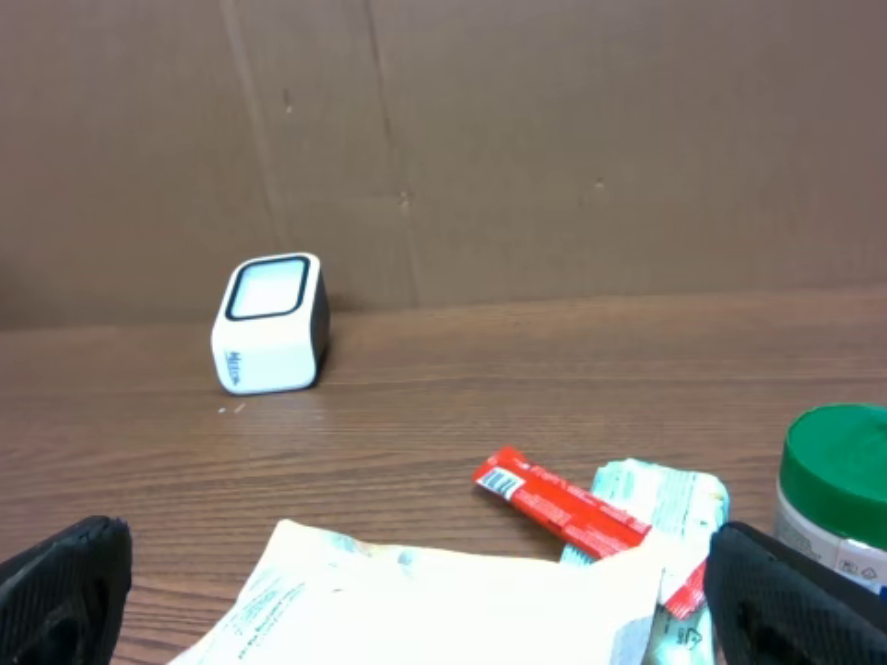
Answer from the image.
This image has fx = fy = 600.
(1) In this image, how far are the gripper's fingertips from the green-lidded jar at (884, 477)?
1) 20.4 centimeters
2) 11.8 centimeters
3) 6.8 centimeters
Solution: 1) 20.4 centimeters
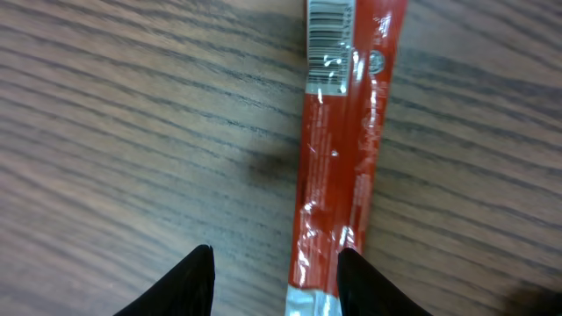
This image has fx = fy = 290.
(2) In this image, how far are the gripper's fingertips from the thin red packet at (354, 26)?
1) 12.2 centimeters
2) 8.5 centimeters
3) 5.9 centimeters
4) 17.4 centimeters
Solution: 2) 8.5 centimeters
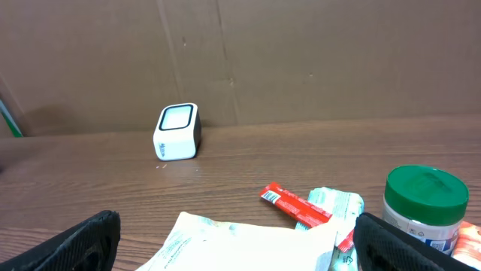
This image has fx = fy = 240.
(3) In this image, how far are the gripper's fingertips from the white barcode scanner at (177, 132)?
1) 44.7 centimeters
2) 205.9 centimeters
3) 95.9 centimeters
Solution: 1) 44.7 centimeters
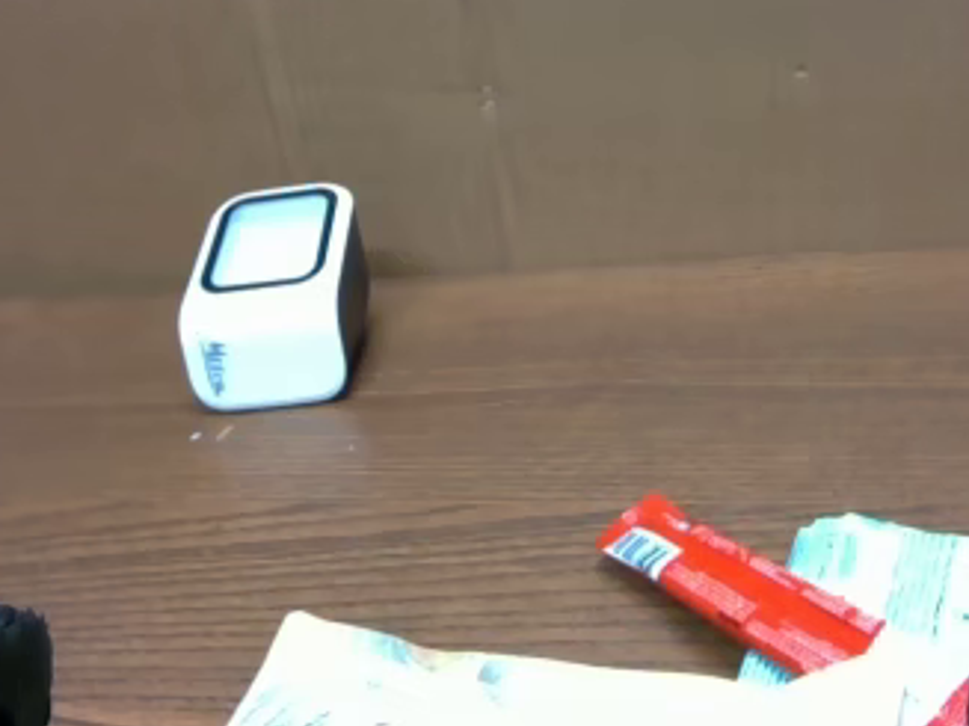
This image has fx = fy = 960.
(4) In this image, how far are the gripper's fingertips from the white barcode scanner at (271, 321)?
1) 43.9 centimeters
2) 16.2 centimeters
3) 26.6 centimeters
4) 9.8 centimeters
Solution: 1) 43.9 centimeters
